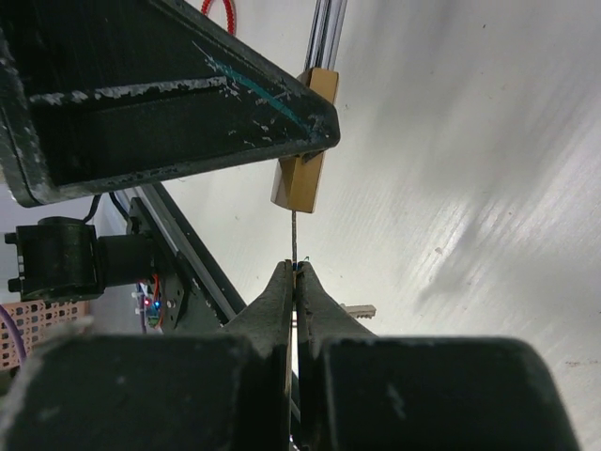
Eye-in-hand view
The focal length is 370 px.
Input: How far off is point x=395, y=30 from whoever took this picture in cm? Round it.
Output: Around 20 cm
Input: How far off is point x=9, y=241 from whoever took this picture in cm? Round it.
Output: Around 35 cm
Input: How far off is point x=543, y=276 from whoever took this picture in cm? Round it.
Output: Around 15 cm
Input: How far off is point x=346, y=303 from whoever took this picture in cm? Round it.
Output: Around 24 cm
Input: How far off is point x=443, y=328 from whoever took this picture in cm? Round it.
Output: Around 19 cm
